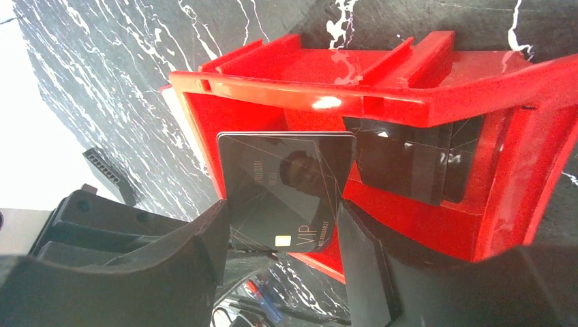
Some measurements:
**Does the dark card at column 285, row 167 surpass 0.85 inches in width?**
Yes

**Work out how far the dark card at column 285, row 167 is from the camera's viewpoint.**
The estimated depth of the dark card at column 285, row 167 from the camera is 5.1 inches.

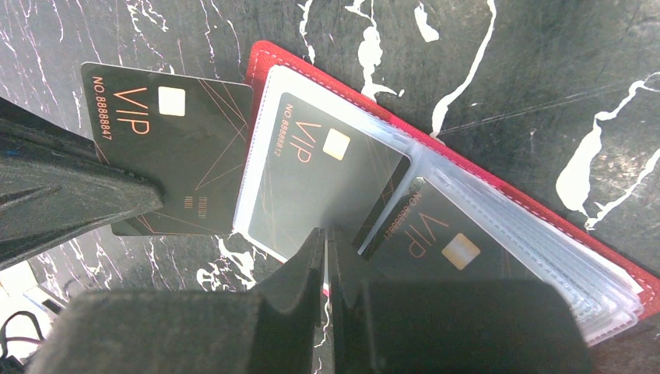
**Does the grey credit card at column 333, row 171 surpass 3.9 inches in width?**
No

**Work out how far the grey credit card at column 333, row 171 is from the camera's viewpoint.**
The estimated depth of the grey credit card at column 333, row 171 from the camera is 5.0 inches.

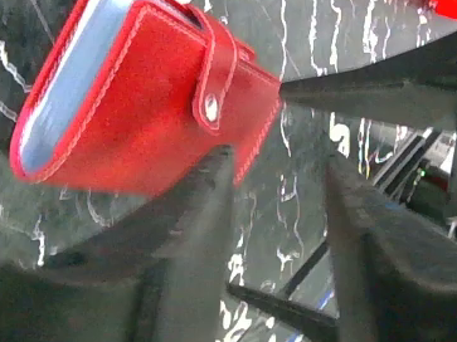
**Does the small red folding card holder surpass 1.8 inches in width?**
Yes

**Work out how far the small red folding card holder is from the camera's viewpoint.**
The estimated depth of the small red folding card holder from the camera is 7.3 inches.

